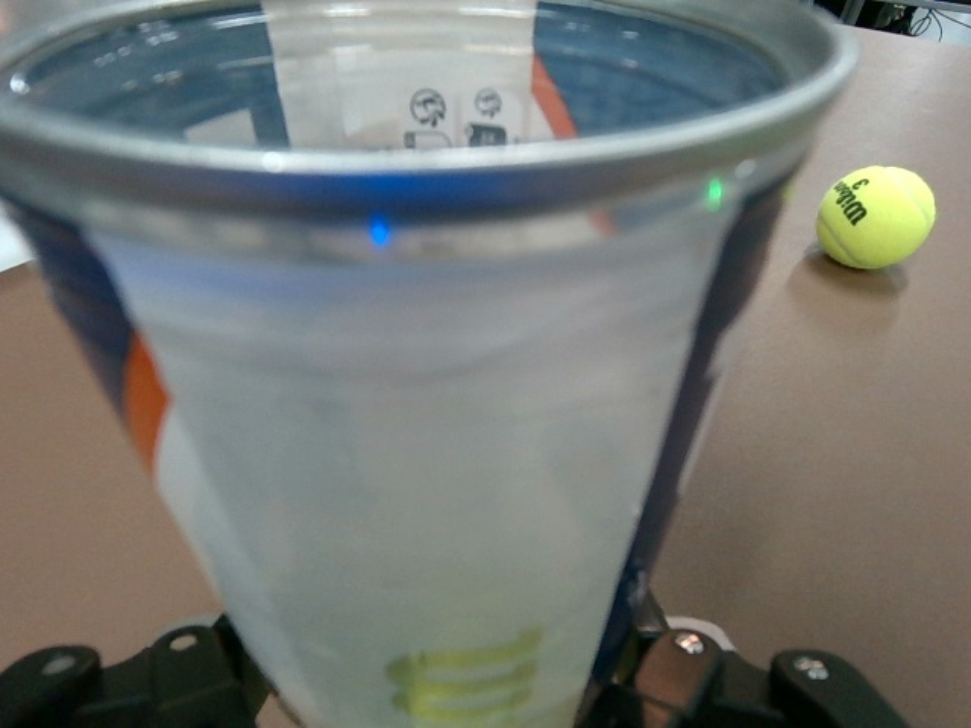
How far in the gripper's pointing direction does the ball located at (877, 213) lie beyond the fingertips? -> Still 224 mm.
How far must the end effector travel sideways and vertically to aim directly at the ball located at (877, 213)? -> Adjust 259 mm to the right and 144 mm up.
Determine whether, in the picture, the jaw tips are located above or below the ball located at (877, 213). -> The jaw tips appear below the ball located at (877, 213) in the picture.
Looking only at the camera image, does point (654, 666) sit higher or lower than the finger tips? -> Point (654, 666) is lower in the camera image.
